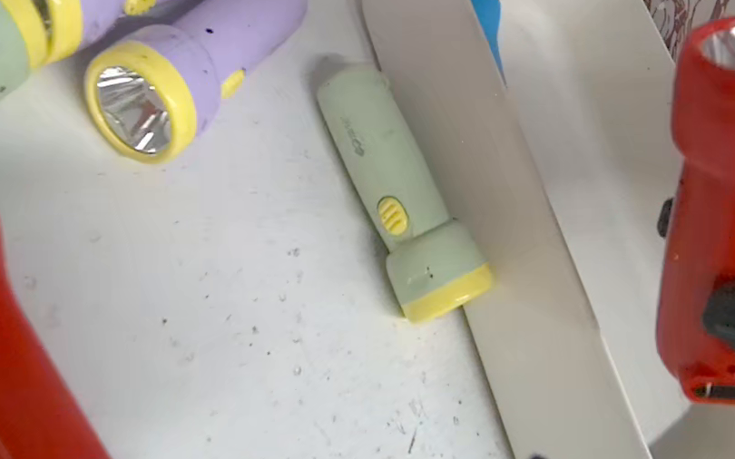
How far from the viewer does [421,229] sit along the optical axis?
11.61 inches

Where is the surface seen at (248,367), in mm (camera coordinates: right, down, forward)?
(-49, 50, 250)

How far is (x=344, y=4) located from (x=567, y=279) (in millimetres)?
198

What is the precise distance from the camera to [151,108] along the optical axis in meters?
0.221

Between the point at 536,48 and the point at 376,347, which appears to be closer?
the point at 376,347

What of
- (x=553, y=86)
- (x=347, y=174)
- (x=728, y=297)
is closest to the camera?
(x=728, y=297)

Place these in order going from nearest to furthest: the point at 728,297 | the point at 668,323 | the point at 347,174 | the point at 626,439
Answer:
1. the point at 728,297
2. the point at 668,323
3. the point at 626,439
4. the point at 347,174

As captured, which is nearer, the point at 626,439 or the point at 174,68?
the point at 174,68

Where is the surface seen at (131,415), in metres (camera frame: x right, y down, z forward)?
(-0.082, 0.059, 0.215)

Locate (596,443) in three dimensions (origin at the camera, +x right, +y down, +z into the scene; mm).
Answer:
(97, 84, 290)

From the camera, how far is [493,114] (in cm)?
29.9

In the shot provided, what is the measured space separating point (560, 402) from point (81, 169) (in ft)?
0.754

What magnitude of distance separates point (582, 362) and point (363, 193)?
11.9 cm

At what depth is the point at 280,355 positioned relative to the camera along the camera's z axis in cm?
26.2

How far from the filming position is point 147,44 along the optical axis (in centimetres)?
21.0

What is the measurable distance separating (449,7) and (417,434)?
19.5 centimetres

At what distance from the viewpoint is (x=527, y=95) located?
473 mm

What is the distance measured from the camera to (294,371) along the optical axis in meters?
0.264

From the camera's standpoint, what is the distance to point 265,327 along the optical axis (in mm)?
261

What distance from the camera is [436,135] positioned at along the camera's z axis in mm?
329

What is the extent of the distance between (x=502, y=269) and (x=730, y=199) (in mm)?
133

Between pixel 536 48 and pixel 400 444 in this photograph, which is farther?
pixel 536 48

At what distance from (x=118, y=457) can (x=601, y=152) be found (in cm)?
42.7
